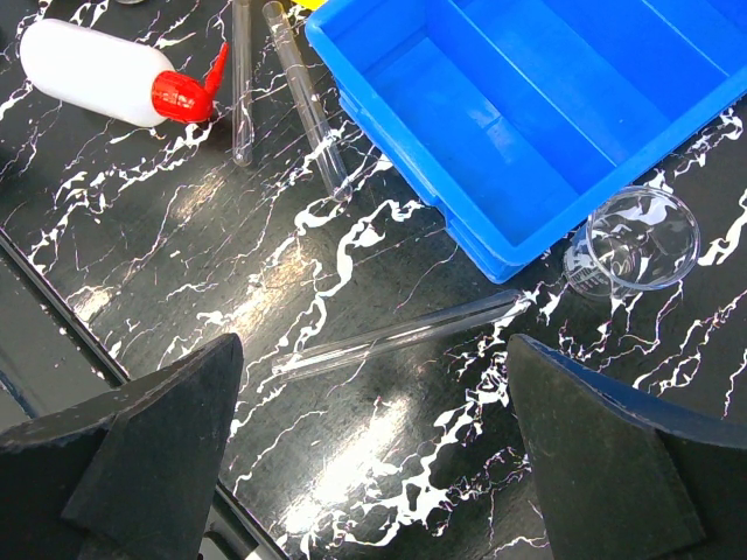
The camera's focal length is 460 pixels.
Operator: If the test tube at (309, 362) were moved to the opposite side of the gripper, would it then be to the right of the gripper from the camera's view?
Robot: yes
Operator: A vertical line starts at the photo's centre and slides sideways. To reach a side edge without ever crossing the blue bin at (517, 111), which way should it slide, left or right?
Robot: left
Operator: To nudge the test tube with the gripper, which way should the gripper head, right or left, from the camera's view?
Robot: left
